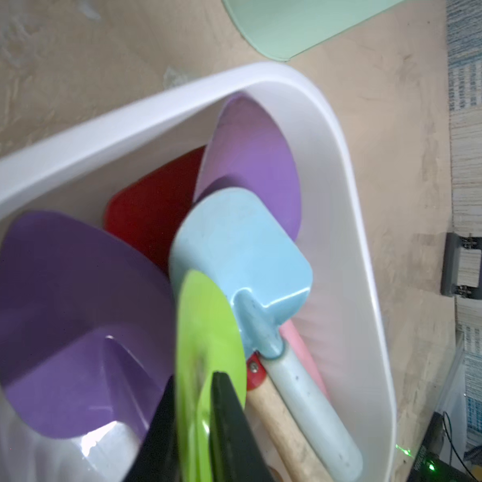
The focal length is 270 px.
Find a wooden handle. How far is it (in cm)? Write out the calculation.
Pixel: (295, 452)
Endpoints: (274, 444), (299, 429)
Apparent size = sqrt((299 - 274)^2 + (444 - 429)^2) = 29 px
Physical size: about 1.5 cm
Depth = focal length * physical size / apparent size = 270 * 1.5 / 29 = 14.0 cm
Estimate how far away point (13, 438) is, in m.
0.104
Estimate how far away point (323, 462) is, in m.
0.144
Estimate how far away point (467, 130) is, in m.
0.483
